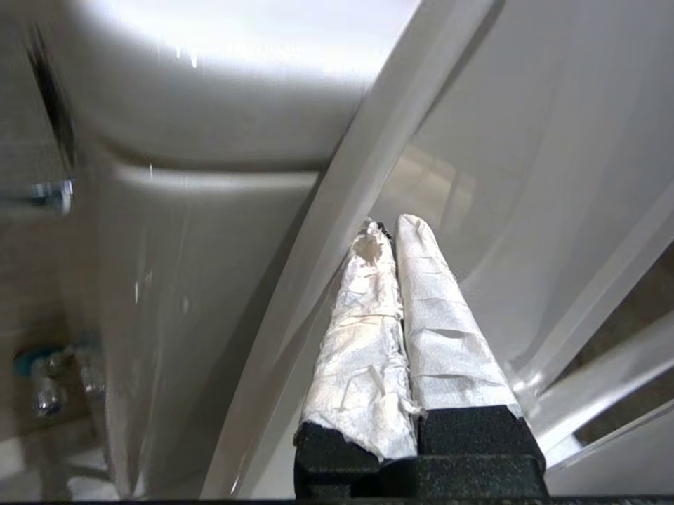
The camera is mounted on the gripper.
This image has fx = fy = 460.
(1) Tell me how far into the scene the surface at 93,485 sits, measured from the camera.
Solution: 67.7 cm.
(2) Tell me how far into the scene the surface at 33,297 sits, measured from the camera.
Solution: 48.6 cm.
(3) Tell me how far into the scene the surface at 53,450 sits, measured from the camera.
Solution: 69.3 cm.
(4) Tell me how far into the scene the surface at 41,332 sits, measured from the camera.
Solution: 53.2 cm.
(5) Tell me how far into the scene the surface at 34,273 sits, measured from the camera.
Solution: 46.2 cm.
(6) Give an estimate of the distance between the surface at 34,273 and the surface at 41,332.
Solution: 10.7 cm.
